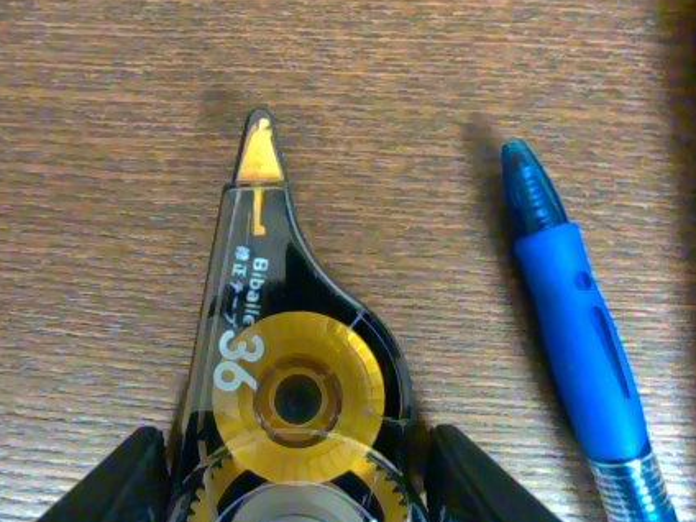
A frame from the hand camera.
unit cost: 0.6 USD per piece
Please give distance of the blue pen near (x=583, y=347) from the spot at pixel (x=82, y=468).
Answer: 4in
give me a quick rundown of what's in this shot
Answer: A wood-grain surface holds a correction tape dispenser with a see-through case and yellow gears, and a blue pen lies off to the right. Black gripper fingers come in from the bottom on both sides of the dispenser.
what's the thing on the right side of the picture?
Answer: a blue pen
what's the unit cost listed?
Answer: 0.6 USD per piece
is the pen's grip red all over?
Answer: no, it's blue
